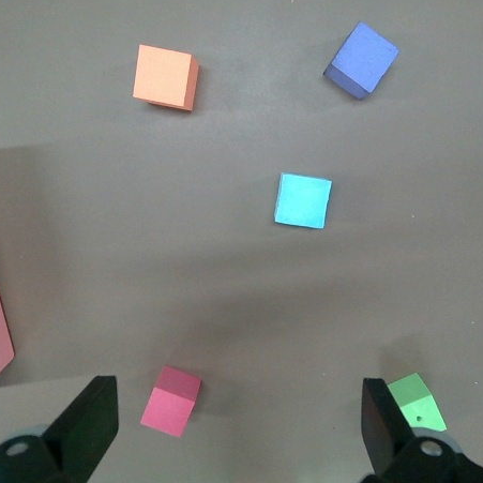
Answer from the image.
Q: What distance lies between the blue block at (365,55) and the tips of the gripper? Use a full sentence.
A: The blue block at (365,55) is located 42.7 centimeters from the end effector's fingertips.
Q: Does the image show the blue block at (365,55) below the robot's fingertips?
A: No.
